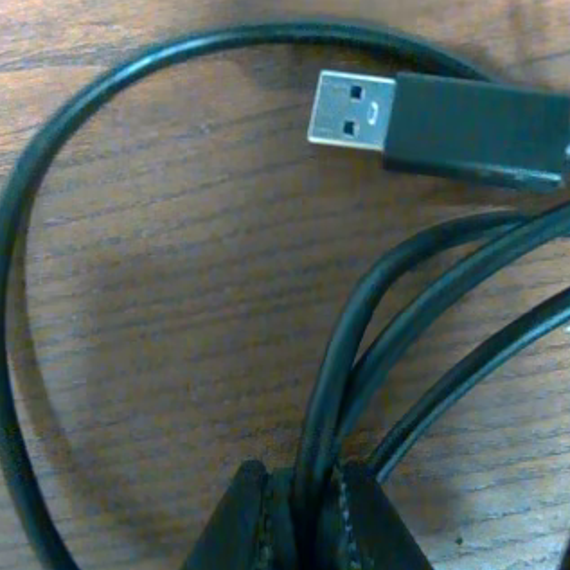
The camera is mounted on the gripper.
> Tell me if the USB plug seen at [452, 128] is wider than 0.036 metres. Yes or no?
No.
> What's the z-distance of the USB plug seen at [452, 128] from the camera? In m, please. No need to be exact. Tell me briefly.
Close to 0.10 metres.
> How long is the USB plug seen at [452, 128]? In m, please. No need to be exact. Tell me briefly.
Somewhere around 0.04 metres.
